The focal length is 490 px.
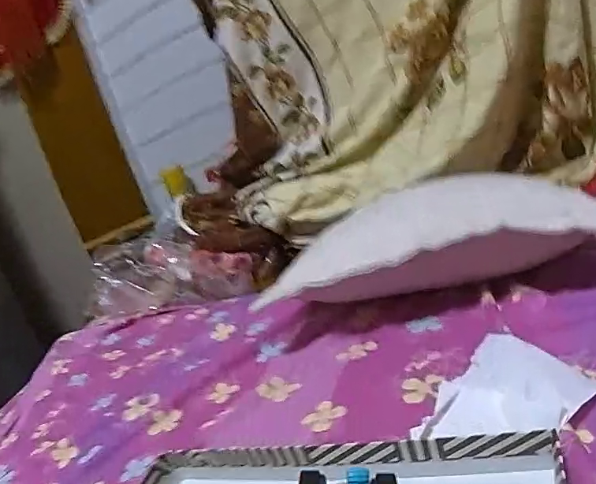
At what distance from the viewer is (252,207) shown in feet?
3.263

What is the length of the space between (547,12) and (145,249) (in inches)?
39.26

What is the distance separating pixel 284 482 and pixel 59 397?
1.721 feet

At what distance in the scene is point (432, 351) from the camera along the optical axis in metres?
0.461

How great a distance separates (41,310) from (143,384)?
4.583 ft

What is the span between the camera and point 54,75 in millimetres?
1339

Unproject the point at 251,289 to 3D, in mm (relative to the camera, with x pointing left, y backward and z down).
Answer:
(87, -903, 88)

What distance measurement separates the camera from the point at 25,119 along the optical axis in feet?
4.941

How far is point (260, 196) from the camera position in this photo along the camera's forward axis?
3.267 ft

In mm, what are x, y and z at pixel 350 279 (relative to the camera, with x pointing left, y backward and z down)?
(-55, -510, 39)

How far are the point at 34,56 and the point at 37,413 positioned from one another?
1160mm

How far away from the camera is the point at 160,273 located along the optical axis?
41.59 inches

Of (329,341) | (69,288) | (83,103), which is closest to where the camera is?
(329,341)

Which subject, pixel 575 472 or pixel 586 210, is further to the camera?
pixel 586 210

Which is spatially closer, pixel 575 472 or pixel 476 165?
pixel 575 472

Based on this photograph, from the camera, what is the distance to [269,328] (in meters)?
0.640

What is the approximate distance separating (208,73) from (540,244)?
100.6cm

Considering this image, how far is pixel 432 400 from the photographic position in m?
0.389

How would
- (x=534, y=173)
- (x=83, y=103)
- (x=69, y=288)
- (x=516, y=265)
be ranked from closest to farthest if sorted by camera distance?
(x=516, y=265) → (x=534, y=173) → (x=83, y=103) → (x=69, y=288)

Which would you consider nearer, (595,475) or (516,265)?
(595,475)

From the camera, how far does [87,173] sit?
1.437 meters

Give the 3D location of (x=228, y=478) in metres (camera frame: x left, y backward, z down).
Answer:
(0.063, -0.371, 0.197)

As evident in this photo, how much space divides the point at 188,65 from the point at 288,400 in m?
1.041
